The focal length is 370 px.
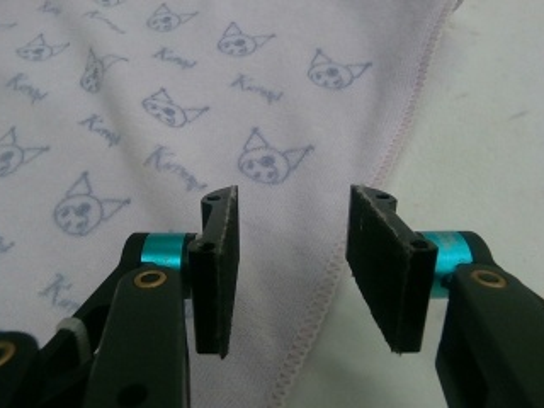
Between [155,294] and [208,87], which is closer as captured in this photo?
[155,294]

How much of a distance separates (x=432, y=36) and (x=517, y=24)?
1.66 inches

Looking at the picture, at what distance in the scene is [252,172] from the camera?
14.8 centimetres

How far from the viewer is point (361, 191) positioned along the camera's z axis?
0.097 metres

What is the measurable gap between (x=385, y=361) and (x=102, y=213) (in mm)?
113

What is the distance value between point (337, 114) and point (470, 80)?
63 millimetres

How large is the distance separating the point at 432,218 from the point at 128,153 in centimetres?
12.4

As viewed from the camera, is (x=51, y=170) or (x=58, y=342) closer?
(x=58, y=342)

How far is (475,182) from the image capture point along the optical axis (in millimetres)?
140

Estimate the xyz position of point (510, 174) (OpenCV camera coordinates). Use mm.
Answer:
(89, -11, 141)

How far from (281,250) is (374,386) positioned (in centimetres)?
5.0

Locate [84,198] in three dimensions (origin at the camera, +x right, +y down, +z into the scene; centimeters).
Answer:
(-7.6, -0.2, 14.7)

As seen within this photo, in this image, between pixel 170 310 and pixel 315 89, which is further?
pixel 315 89

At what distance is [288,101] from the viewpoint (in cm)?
16.9

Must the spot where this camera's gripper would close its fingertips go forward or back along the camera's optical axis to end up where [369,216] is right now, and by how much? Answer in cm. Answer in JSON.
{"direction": "back", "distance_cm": 2.3}

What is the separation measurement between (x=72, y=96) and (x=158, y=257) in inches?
5.71

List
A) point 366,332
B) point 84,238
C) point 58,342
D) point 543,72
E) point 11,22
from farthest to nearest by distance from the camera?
point 11,22
point 543,72
point 84,238
point 366,332
point 58,342

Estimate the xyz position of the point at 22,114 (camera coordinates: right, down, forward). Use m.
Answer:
(-0.124, -0.045, 0.178)

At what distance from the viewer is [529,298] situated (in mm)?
65

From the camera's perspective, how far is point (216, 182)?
0.146 m

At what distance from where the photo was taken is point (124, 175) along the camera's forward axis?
0.151 m

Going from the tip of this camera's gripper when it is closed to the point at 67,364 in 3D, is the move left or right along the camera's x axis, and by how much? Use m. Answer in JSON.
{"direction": "left", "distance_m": 0.038}

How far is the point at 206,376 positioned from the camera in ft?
0.357

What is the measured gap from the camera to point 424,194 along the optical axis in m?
0.138

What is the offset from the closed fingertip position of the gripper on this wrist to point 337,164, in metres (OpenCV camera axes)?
(0.022, -0.022, 0.035)

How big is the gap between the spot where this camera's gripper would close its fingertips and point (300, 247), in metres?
0.019

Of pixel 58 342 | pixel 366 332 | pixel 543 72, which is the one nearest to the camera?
pixel 58 342
